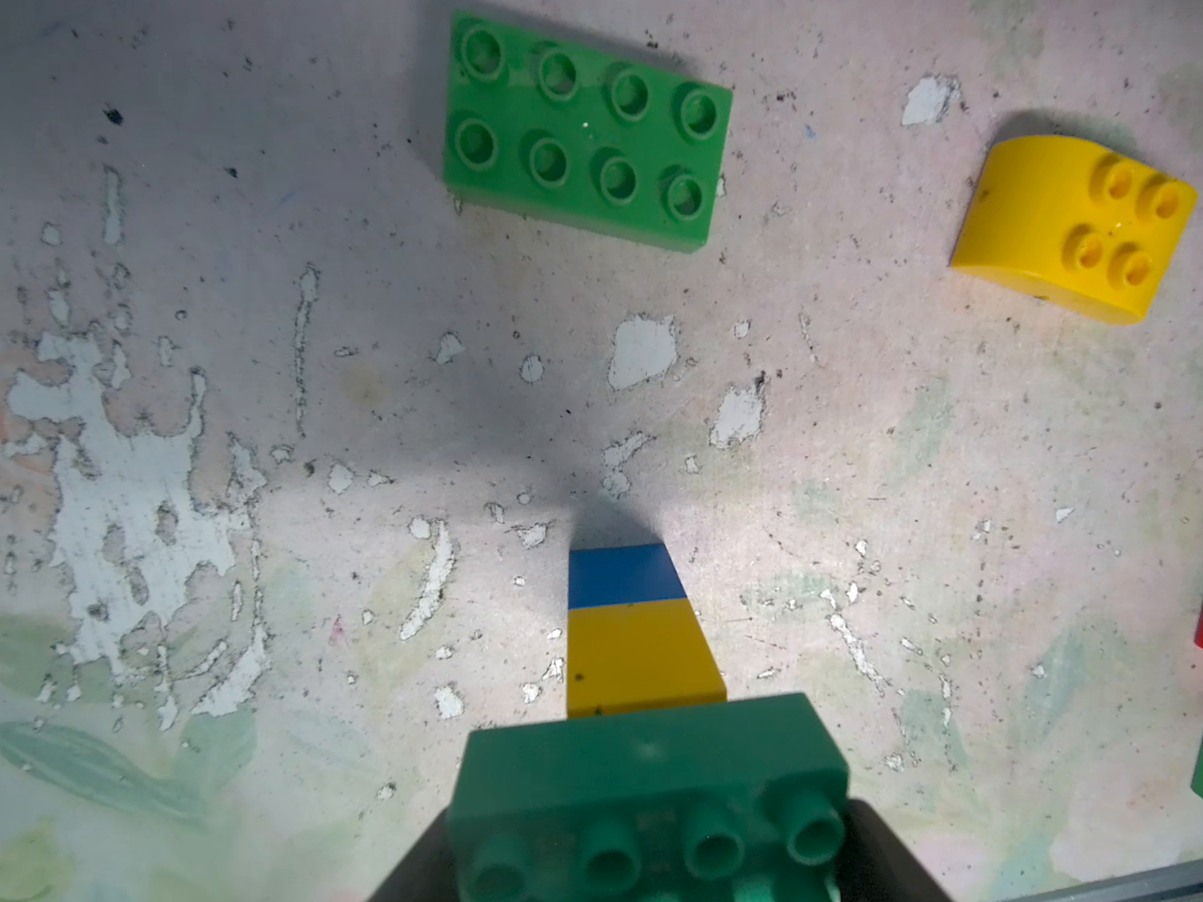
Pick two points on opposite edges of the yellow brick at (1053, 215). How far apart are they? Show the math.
Real span ≈ 5.8 cm
Endpoints: (977, 188), (1170, 258)
Span in the image = sqrt((1170 - 977)^2 + (258 - 188)^2) = 205 px
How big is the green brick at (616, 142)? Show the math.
Real span ≈ 6.3 cm
Endpoints: (448, 102), (719, 167)
Span in the image = sqrt((719 - 448)^2 + (167 - 102)^2) = 279 px
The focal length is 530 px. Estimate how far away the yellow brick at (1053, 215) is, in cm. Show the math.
Distance from the camera = focal length * real span / span in the image = 530 * 5.8 / 205 = 15.0 cm
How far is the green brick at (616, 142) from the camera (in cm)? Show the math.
Distance from the camera = focal length * real span / span in the image = 530 * 6.3 / 279 = 12.0 cm
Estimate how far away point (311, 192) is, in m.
0.14
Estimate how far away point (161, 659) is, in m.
0.17
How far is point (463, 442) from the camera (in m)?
0.16
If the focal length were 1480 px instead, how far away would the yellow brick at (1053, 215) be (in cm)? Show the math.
Distance from the camera = focal length * real span / span in the image = 1480 * 5.8 / 205 = 41.9 cm
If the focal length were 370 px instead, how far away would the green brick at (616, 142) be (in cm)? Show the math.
Distance from the camera = focal length * real span / span in the image = 370 * 6.3 / 279 = 8.4 cm
